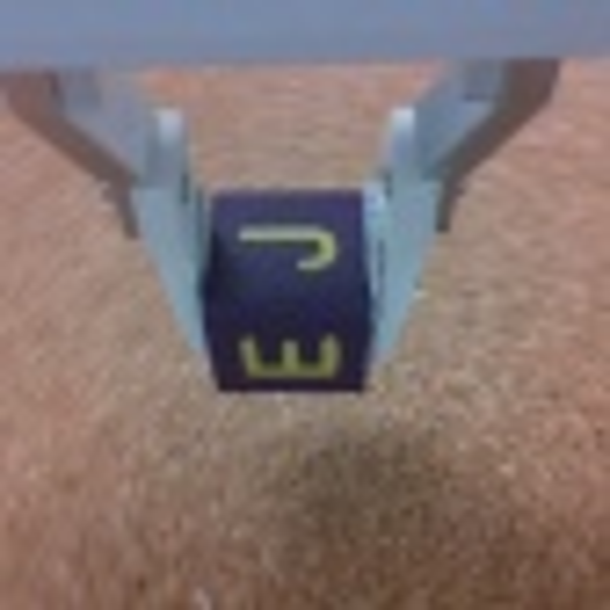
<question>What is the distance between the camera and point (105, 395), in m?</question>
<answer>0.254</answer>
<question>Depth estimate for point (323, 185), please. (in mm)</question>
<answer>302</answer>
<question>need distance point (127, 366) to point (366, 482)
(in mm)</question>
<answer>92</answer>
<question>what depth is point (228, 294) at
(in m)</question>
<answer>0.169</answer>
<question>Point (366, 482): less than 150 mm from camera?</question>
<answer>No</answer>
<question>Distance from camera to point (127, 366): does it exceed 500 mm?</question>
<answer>No</answer>
